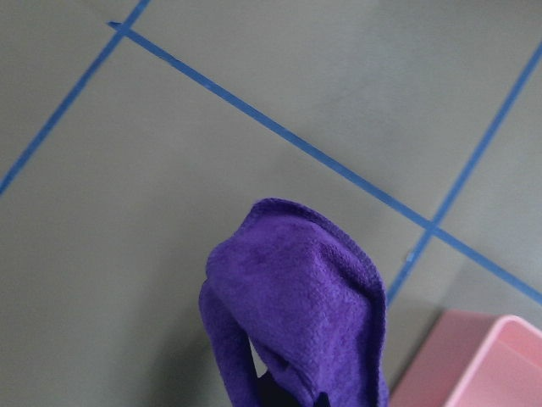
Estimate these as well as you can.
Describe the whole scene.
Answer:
A piece of purple cloth is bunched up at the bottom of the view, above a plain grey surface marked with crossing blue lines. Part of a pink container with a rounded rim shows in the lower right corner.
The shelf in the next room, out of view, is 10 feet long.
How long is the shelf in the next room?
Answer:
The shelf in the next room is 10 feet long.
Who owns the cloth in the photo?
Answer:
Can't tell from the photo.
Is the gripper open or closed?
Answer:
It looks closed, on the cloth.
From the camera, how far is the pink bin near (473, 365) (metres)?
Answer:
0.32 metres
